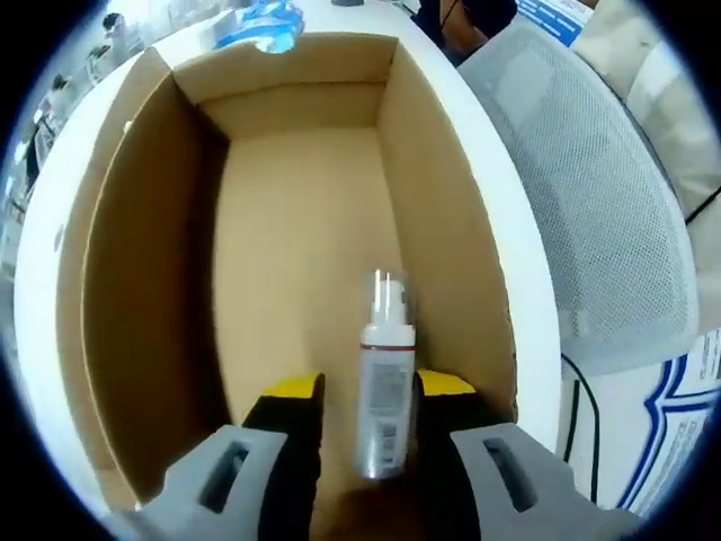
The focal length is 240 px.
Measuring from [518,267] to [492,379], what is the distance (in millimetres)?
137

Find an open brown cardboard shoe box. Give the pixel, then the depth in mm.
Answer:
[434,203], 102 mm

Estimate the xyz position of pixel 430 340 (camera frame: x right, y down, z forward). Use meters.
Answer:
(0.033, 0.039, 0.120)

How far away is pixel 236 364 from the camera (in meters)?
0.12

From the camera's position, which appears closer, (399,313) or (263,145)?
(399,313)

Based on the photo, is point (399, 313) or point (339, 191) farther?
point (339, 191)

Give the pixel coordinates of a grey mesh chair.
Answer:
[586,203]

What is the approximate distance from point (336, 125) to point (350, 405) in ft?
0.68

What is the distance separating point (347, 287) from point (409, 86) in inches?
4.91

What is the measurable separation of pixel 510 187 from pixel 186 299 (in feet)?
0.92

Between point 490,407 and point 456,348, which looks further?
point 456,348

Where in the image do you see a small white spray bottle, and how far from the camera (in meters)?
[385,361], 0.103 meters

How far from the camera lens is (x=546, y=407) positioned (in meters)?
0.15

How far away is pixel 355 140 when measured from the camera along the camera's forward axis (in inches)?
6.81

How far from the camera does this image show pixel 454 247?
91mm

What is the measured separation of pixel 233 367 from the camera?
0.12 metres

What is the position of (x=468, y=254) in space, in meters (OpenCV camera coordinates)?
(0.036, -0.005, 0.082)

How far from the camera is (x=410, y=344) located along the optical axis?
110 millimetres

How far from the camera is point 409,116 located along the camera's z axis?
112 mm

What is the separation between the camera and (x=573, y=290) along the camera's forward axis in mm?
175
